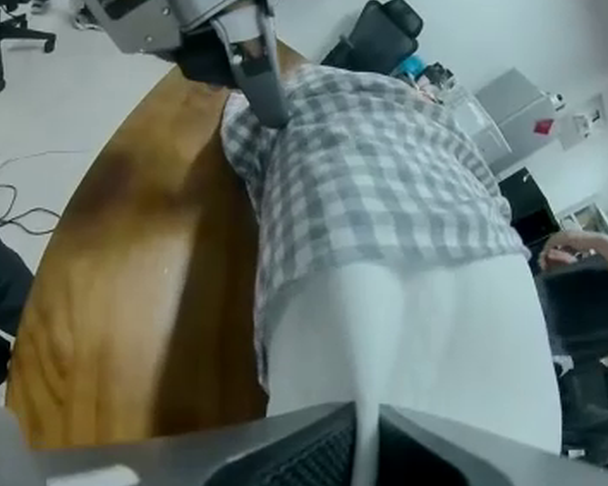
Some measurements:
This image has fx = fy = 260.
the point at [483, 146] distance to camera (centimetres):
125
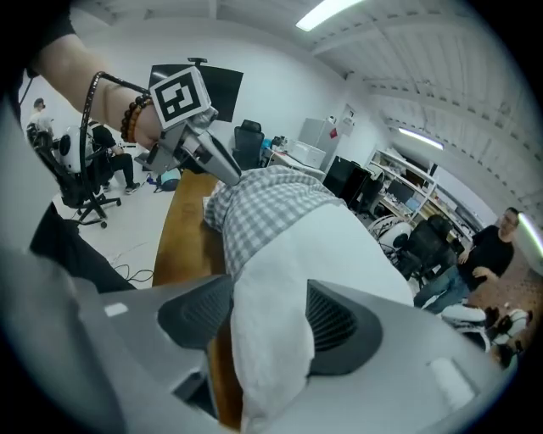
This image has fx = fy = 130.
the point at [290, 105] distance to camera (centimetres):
176
